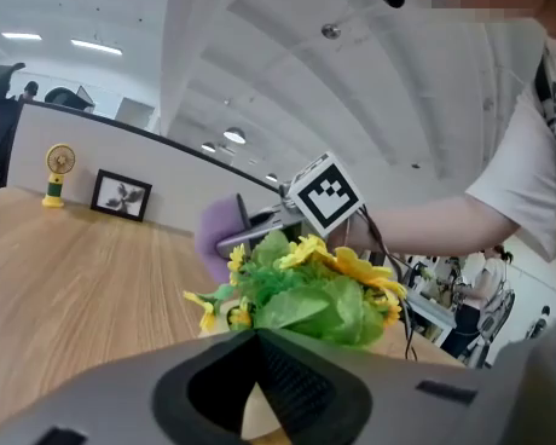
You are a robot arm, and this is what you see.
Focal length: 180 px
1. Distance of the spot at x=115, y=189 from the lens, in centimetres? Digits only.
37.5
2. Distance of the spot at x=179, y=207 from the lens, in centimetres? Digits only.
51.7
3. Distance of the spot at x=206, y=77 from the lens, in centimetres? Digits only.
358.9
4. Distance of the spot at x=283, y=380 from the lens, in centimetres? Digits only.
7.2
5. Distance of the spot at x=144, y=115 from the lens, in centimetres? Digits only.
335.1
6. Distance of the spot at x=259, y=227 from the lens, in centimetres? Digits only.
23.3
